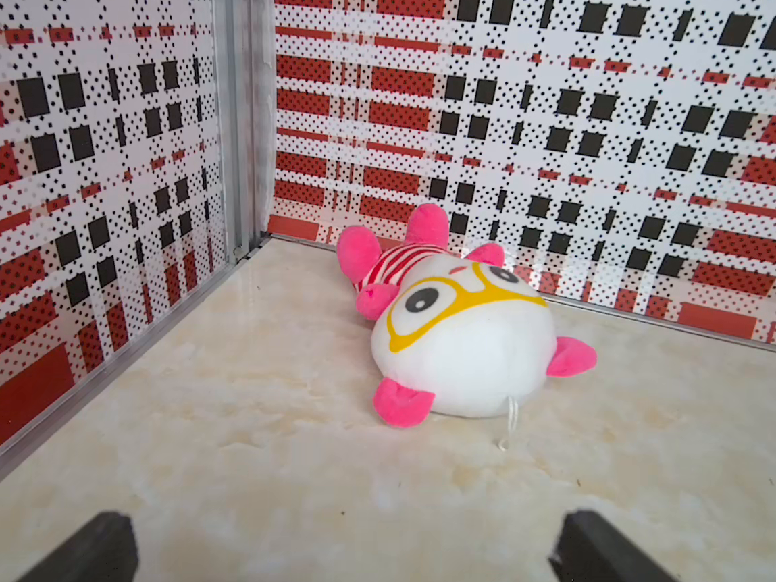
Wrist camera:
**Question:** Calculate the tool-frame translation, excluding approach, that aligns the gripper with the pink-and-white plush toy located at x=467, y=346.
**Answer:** The alignment correction needed for the pink-and-white plush toy located at x=467, y=346 in the end effector's frame is 3.0 inches to the right and 2.7 inches down.

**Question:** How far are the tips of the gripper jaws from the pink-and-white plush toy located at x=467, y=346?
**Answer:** Straight-line range from the fingertips to the pink-and-white plush toy located at x=467, y=346: 7.6 inches.

